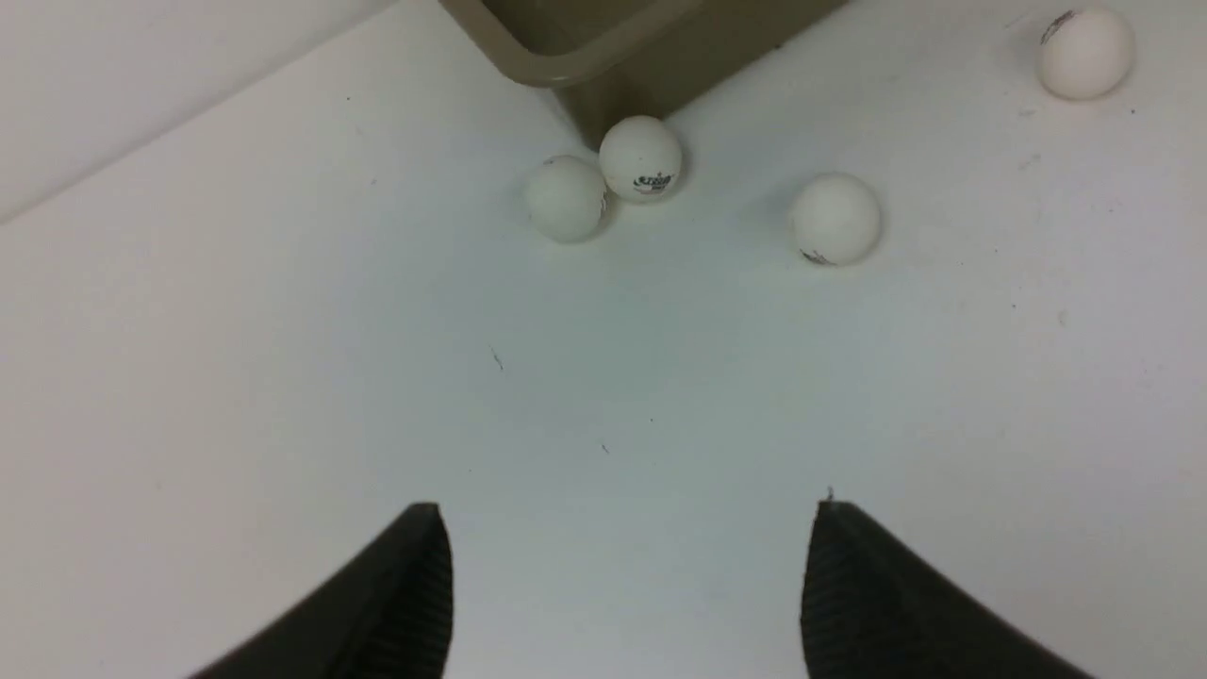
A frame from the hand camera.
the white table tennis ball at (835, 208) grip opening	3.7 centimeters
